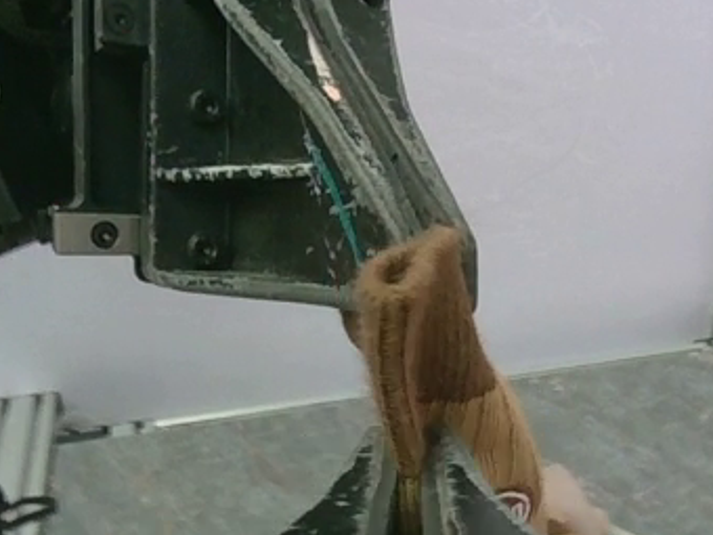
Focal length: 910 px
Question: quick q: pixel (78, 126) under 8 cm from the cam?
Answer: no

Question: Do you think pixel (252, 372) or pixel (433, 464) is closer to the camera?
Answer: pixel (433, 464)

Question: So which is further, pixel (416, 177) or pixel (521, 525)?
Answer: pixel (416, 177)

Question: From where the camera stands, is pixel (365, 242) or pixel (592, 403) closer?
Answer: pixel (365, 242)

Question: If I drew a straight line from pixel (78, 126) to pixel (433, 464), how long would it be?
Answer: 13 cm

